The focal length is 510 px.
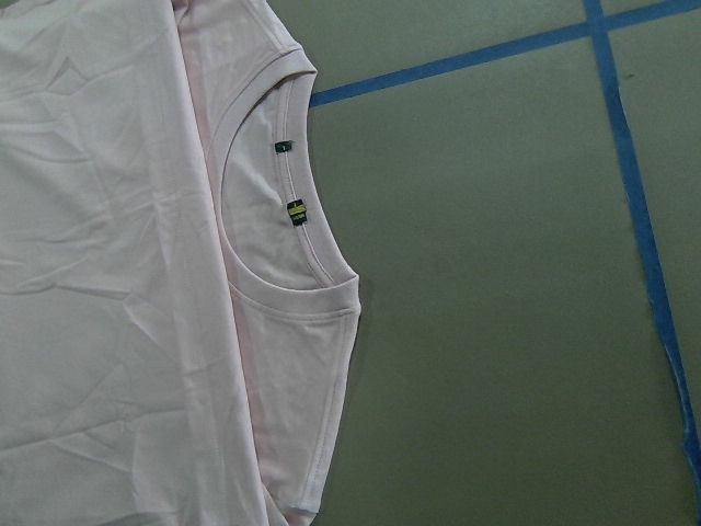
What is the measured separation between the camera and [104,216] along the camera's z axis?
1.295 ft

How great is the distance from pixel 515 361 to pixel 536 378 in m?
0.015

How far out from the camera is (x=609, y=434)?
290mm

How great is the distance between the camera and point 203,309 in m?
0.360

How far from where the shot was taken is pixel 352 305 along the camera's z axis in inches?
13.19

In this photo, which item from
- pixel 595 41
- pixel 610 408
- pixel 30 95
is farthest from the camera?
pixel 30 95

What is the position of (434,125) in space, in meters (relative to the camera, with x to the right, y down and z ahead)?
(0.055, -0.091, 0.341)

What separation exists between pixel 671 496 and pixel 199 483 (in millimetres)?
288

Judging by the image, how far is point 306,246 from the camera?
0.351 meters

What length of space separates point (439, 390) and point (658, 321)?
13.3cm

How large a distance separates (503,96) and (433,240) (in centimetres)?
10.4

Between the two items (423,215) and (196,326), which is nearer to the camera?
(423,215)

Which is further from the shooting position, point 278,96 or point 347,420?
point 278,96

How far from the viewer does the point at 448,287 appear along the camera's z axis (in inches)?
12.81

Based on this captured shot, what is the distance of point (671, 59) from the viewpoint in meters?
0.308

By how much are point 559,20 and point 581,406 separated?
0.243 metres

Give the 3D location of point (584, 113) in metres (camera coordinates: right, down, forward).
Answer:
(0.145, -0.093, 0.317)

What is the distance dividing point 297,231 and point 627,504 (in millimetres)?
258

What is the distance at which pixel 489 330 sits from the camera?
12.42 inches

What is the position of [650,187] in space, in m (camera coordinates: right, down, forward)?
(0.178, -0.044, 0.302)

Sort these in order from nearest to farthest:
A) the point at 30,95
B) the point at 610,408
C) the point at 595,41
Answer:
the point at 610,408, the point at 595,41, the point at 30,95

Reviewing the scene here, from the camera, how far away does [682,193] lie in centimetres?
29.7
